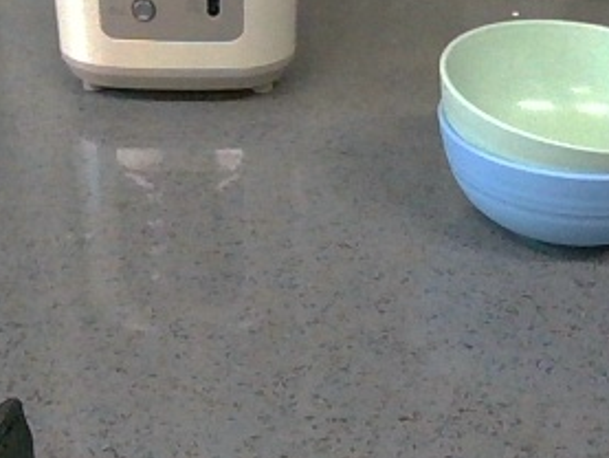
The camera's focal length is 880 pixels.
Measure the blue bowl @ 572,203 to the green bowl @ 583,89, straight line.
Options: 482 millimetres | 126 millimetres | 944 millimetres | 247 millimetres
126 millimetres
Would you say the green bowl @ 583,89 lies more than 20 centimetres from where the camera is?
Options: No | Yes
Yes
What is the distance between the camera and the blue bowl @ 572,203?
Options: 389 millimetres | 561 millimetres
389 millimetres
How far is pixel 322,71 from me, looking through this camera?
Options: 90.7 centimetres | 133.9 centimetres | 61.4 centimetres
61.4 centimetres
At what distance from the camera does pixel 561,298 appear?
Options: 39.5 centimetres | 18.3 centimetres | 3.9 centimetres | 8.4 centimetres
39.5 centimetres
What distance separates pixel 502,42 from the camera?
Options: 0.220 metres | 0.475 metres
0.475 metres
